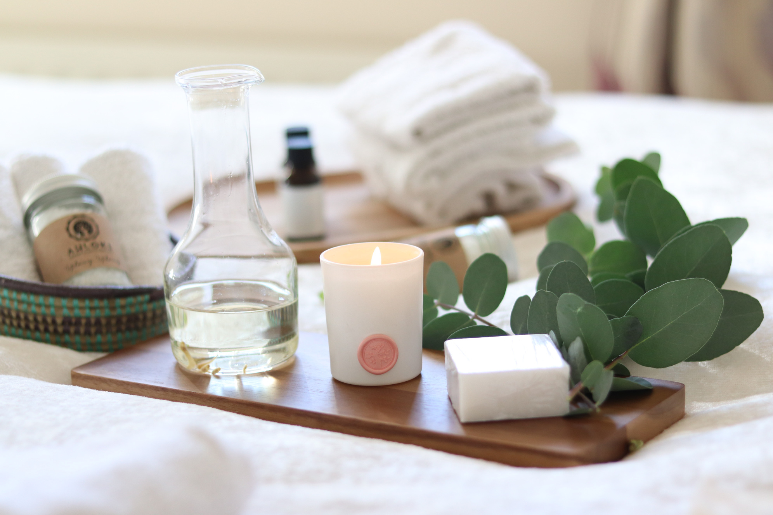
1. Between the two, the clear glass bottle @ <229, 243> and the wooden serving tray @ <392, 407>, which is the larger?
It'd be the wooden serving tray.
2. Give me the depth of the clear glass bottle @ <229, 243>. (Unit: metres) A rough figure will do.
Roughly 0.76 m from the viewpoint.
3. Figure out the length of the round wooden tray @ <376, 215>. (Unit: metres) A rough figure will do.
close to 0.43 m
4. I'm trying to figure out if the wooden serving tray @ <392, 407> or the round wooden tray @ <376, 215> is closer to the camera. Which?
Pretty sure it's the wooden serving tray.
